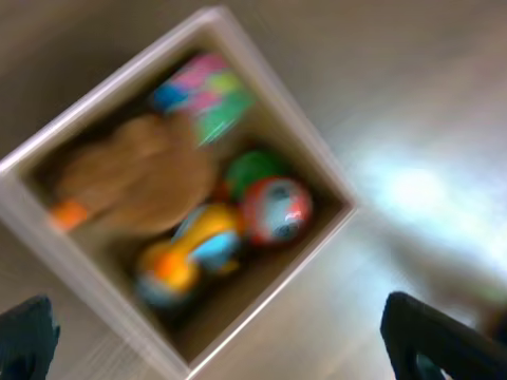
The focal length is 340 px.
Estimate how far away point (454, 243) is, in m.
0.419
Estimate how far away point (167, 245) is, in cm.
29.2
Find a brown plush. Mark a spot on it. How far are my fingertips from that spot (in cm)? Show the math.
Where the fingertips would meet: at (218, 312), depth ≈ 9.5 cm
Brown plush: at (138, 177), depth ≈ 24.6 cm
Ahead = object depth − fingertip depth = 24.6 − 9.5 = 15.1 cm
Right of the fingertips ≈ -5.9 cm
Down from the fingertips ≈ -4.3 cm
Straight-line distance = √(ahead² + right² + down²) = √(15.1² + (-5.9)² + (-4.3)²) = 16.8 cm
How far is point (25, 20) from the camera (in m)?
0.301
